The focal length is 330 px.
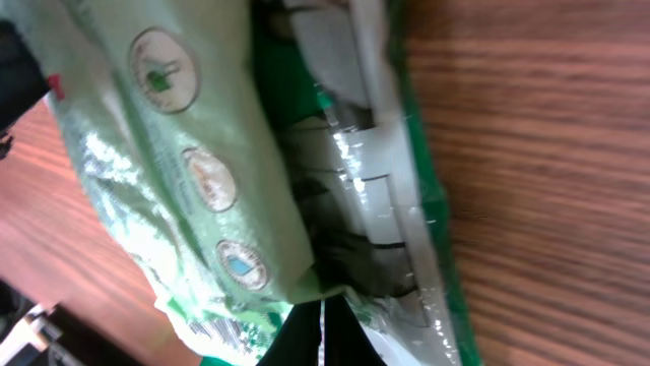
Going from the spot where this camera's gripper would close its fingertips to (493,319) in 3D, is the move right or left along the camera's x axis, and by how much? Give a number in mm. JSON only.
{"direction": "right", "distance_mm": 42}

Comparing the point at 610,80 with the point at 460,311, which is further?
the point at 460,311

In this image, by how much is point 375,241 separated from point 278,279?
22 mm

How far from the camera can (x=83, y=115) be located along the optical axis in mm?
71

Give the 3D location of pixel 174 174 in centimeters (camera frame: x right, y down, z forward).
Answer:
(-3.0, -0.2, 6.6)

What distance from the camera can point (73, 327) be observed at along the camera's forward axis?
1.105ft

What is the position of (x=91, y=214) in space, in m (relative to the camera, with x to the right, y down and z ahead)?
(-0.126, 0.017, 0.179)

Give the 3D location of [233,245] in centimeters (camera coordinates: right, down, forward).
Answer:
(-1.9, 1.3, 7.0)

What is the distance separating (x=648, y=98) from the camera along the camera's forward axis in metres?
0.05

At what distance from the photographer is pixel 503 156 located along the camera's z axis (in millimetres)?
61

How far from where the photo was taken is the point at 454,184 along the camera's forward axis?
68mm

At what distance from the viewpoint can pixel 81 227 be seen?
199 mm

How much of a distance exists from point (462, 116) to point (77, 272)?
1.000 feet

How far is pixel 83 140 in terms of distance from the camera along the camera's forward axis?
7.6 cm

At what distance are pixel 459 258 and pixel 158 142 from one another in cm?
7.0

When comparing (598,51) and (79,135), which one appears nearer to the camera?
(598,51)

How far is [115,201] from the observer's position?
8.5 cm

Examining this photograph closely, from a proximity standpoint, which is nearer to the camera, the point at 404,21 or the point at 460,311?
the point at 404,21

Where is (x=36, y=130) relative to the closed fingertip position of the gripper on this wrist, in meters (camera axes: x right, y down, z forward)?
(-0.143, -0.061, 0.068)

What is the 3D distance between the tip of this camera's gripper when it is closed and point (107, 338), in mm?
332

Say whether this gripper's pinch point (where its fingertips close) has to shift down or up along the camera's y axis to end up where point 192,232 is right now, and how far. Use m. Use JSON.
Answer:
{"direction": "up", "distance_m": 0.023}

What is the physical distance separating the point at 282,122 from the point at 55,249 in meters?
0.29

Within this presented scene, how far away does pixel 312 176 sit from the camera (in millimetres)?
67

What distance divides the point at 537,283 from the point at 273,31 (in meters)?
0.07

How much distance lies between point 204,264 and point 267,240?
0.080 feet
